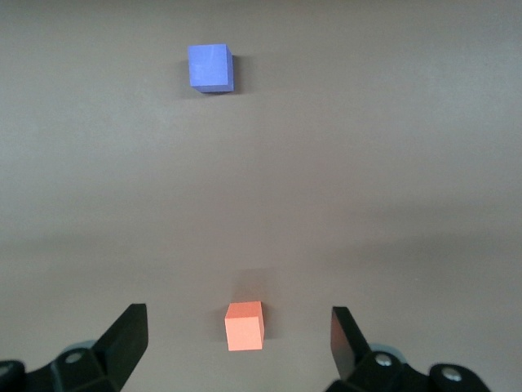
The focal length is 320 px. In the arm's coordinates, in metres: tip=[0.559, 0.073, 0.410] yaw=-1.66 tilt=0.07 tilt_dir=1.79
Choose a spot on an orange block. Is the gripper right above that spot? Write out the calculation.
Orange block: pixel (243, 318)
Where the gripper would land: (270, 198)
Offset right in the picture ≈ -0.048 m
Offset up in the picture ≈ -0.206 m
Picture right, in the arm's axes = (cos(yaw), sin(yaw)) = (cos(-1.66), sin(-1.66)) = (-0.089, -0.996)
Picture up, in the arm's axes = (-sin(yaw), cos(yaw)) = (0.996, -0.089)
Move = offset right * picture right + offset up * picture up = -0.048 * (-0.089, -0.996) + (-0.206) * (0.996, -0.089) = (-0.201, 0.066) m
Goal = tip + move = (0.559, 0.073) + (-0.201, 0.066) = (0.358, 0.139) m
Distance to move = sqrt((-0.201)^2 + 0.066^2) = 0.212 m
Lined up (within 0.02 m)? 0.212 >= 0.02, so no
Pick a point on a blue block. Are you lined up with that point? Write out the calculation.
Blue block: pixel (210, 69)
Where the gripper would land: (270, 198)
Offset right in the picture ≈ -0.087 m
Offset up in the picture ≈ 0.209 m
Picture right, in the arm's axes = (cos(yaw), sin(yaw)) = (cos(-1.66), sin(-1.66)) = (-0.089, -0.996)
Picture up, in the arm's axes = (-sin(yaw), cos(yaw)) = (0.996, -0.089)
Move = offset right * picture right + offset up * picture up = -0.087 * (-0.089, -0.996) + 0.209 * (0.996, -0.089) = (0.216, 0.068) m
Goal = tip + move = (0.559, 0.073) + (0.216, 0.068) = (0.775, 0.141) m
Distance to move = sqrt(0.216^2 + 0.068^2) = 0.226 m
Lined up (within 0.02 m)? 0.226 >= 0.02, so no
